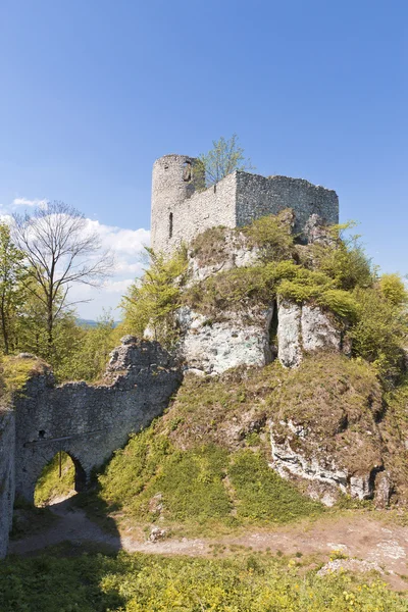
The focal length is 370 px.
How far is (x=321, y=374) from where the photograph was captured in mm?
16250

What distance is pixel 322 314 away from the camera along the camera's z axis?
59.2ft

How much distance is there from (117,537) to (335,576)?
7.54 m

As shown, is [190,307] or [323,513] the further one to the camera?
[190,307]

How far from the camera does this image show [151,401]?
18.7 m

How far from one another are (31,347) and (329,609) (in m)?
18.6

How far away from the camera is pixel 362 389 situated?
1597 centimetres

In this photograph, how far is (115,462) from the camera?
668 inches

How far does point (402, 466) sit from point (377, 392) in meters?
3.17

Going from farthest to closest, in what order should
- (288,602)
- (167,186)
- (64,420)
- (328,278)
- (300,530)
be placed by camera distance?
(167,186) > (328,278) > (64,420) > (300,530) > (288,602)

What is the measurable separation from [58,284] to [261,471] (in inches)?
615

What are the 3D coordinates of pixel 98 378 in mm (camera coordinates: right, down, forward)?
(-5254, 3630, 18578)

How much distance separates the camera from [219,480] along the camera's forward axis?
14.7 meters

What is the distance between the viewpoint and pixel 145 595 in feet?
25.4

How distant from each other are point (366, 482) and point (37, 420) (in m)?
12.9

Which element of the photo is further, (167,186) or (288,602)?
(167,186)

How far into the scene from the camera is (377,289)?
2103 cm

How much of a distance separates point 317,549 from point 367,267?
1478 cm

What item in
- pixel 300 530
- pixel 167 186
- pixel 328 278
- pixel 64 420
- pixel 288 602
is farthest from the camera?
pixel 167 186

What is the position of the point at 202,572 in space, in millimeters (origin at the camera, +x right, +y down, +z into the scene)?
(-37, 6453, 9031)

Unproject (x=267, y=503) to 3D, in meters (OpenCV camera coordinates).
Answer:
(2.32, 7.18, 13.58)

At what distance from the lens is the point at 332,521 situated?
41.1ft
